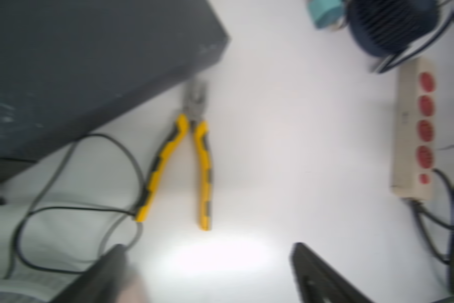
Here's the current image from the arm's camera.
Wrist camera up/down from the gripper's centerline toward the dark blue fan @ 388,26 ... up
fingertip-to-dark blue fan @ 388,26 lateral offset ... right 0.300 m
